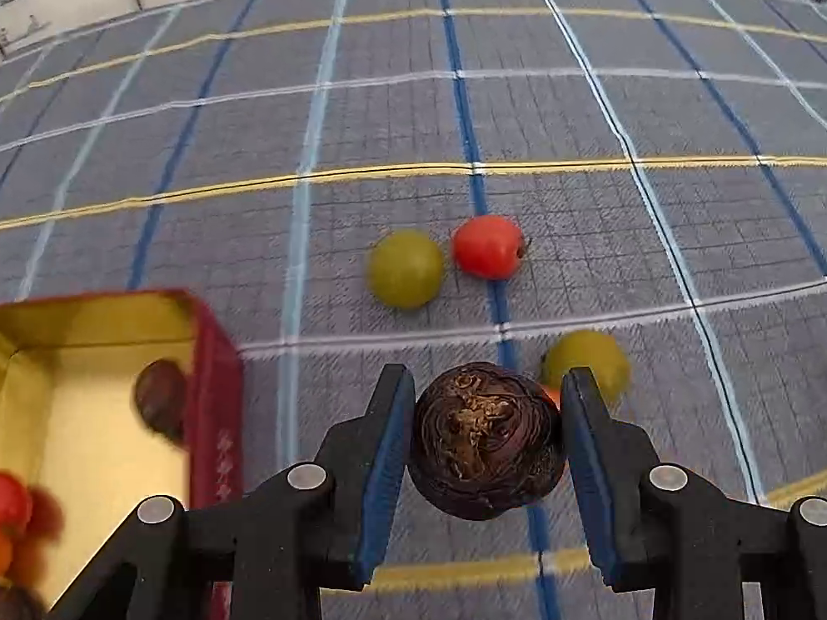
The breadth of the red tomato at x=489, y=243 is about 0.035 m.
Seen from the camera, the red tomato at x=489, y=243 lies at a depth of 0.241 m.
